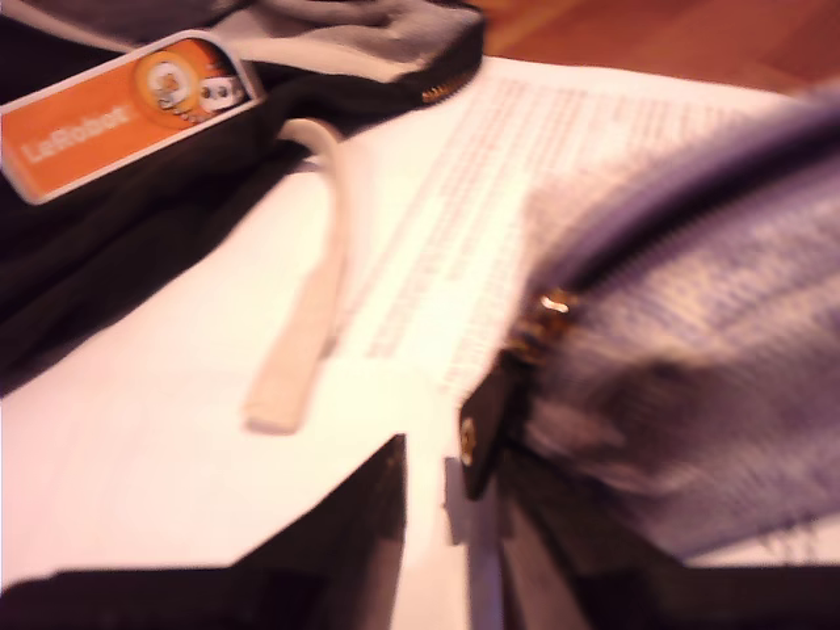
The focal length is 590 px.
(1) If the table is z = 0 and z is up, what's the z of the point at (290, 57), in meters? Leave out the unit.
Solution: 0.016
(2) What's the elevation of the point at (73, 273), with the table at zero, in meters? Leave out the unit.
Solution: 0.017
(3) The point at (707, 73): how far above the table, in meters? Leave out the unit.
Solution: 0.000
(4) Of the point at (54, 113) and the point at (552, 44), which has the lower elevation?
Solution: point at (552, 44)
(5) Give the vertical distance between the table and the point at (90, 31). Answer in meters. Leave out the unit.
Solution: 0.035
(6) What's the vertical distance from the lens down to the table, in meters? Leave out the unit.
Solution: 0.143
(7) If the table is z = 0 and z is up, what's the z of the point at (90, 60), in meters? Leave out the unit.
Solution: 0.030
